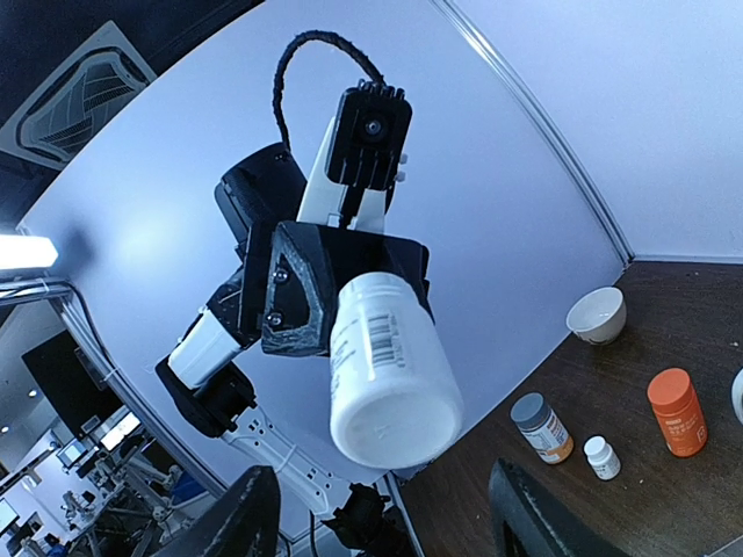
1. If the white barcoded bottle at column 396, row 399 is ranked as more distant from the camera than the round white cap at column 597, row 449, is that ranking correct or wrong?
[1] correct [2] wrong
[2] wrong
2. Which of the white barcoded bottle at column 396, row 399 or the round white cap at column 597, row 449 could be slid right, as the camera sees it, without getting any closer to the other?
[1] the white barcoded bottle [2] the round white cap
[2] the round white cap
3. If this photo were rotated a full 360 degrees, would the white barcoded bottle at column 396, row 399 end up to the left or right of the small bottle at column 535, row 418?
[1] right [2] left
[2] left
4. To push the small bottle at column 535, row 418 off the farther of the photo's left and right edges, which side of it do I poke, right or left?
[1] right [2] left
[1] right
5. In a left-to-right scan of the image, is the round white cap at column 597, row 449 met before or after the midpoint?
[1] after [2] before
[1] after
6. Suppose a lens blur is added that grows stronger with distance from the camera. Which of the small bottle at column 535, row 418 or the white barcoded bottle at column 396, row 399 would be less blurred?
[1] the white barcoded bottle [2] the small bottle
[1] the white barcoded bottle
